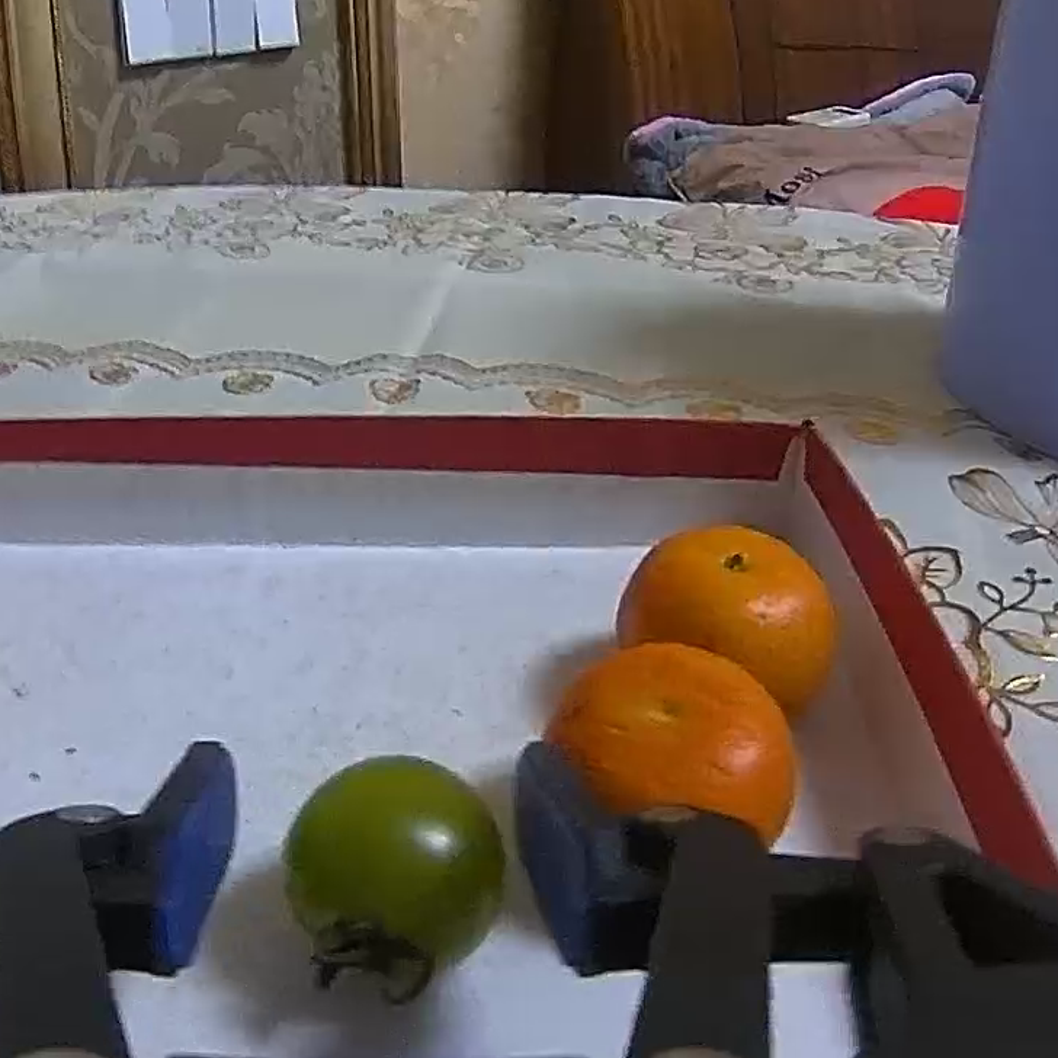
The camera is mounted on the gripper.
**Question:** Vertically in the image, from the red-rimmed white tray @ (57, 600) to the green tomato @ (396, 856): up or down?
**Answer:** Down

**Question:** If the green tomato @ (396, 856) is the reference, is the red-rimmed white tray @ (57, 600) farther from the camera or closer?
**Answer:** Farther

**Question:** To place the green tomato @ (396, 856) at the red-rimmed white tray @ (57, 600), which direction across the image would it travel, left or right?
**Answer:** Left

**Question:** Is the green tomato @ (396, 856) too big across to fit between gripper fingers set to 0.01 meters? Reply YES or NO.
**Answer:** YES

